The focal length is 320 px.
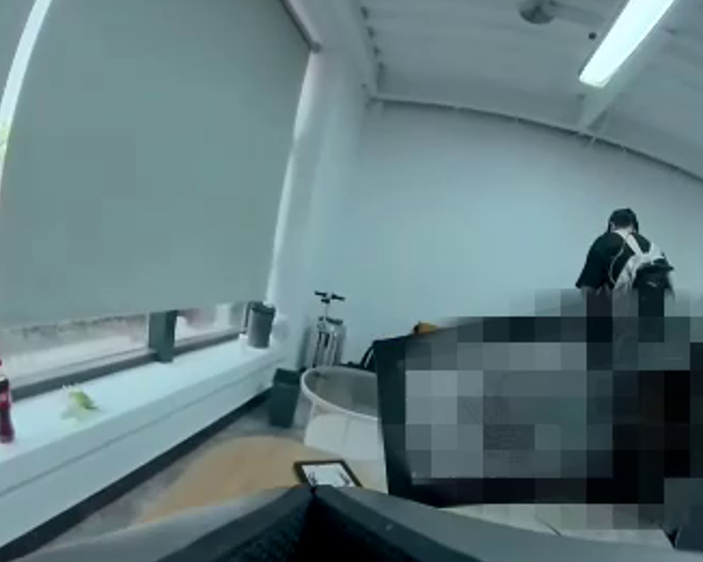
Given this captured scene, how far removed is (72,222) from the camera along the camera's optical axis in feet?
2.564

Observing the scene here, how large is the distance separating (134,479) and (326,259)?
2.156 m

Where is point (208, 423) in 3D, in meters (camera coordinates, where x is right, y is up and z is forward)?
(-0.697, -0.692, 1.387)

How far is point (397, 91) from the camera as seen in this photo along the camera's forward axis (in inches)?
117.45

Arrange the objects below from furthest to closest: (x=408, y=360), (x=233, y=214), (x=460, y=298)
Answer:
1. (x=460, y=298)
2. (x=233, y=214)
3. (x=408, y=360)

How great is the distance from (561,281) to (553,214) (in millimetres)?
612

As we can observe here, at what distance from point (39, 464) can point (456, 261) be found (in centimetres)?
309.4

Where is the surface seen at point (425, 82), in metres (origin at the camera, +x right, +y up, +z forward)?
(0.732, 1.886, 2.920)

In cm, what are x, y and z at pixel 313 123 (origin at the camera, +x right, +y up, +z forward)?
(-24.3, 111.7, 221.4)

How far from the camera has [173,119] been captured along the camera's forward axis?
1114mm

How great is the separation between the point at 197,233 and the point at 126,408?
835 millimetres

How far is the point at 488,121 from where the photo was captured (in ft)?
9.670

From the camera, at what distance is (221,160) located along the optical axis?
1.462m

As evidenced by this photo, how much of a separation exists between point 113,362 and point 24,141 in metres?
0.896

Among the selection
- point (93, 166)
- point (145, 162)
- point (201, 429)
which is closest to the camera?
point (93, 166)

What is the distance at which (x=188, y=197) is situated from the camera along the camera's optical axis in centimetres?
129.7

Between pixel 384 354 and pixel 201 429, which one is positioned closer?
pixel 384 354

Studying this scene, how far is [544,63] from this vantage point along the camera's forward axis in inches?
86.24

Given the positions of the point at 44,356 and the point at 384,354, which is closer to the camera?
the point at 384,354

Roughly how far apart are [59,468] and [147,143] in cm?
113.3

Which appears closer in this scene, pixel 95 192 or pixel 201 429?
pixel 95 192

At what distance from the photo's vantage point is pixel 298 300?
2.319 m

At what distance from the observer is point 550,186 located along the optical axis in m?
2.847
